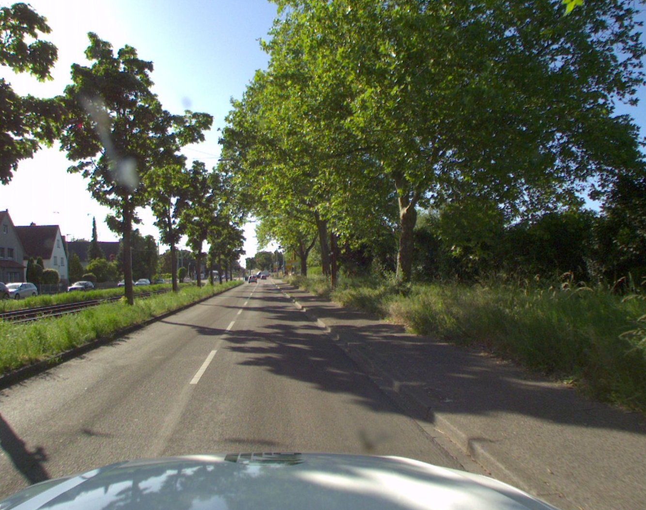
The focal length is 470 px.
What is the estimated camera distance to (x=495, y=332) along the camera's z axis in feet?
26.2

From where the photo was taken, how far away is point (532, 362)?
677cm

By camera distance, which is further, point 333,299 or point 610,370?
point 333,299

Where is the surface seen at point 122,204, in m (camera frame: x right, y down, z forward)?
(-7.60, -1.86, 16.81)

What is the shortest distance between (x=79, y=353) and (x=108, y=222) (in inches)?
370

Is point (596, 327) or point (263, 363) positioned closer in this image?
point (596, 327)

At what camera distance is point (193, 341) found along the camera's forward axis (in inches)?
416

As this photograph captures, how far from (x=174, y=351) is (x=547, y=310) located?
6.52 m

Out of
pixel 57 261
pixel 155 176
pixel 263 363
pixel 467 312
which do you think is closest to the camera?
pixel 263 363

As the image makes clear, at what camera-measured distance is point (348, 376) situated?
7010mm

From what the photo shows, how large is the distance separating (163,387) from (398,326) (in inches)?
275

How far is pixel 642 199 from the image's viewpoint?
46.7 ft

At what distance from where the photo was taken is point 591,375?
18.1 ft

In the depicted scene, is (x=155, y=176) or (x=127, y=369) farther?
(x=155, y=176)

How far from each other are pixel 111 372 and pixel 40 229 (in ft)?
231

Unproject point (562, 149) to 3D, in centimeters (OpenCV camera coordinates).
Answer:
(748, -332, 1657)

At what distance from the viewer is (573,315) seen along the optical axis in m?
6.61

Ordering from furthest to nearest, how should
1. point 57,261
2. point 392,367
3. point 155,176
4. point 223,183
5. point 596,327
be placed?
point 57,261, point 223,183, point 155,176, point 392,367, point 596,327

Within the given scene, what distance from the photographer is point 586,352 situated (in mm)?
6040

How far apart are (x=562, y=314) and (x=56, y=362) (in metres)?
8.02

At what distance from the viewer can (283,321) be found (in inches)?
580

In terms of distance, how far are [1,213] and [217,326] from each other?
5041cm

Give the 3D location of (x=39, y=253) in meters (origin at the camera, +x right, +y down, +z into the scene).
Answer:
(-40.21, -0.24, 61.40)
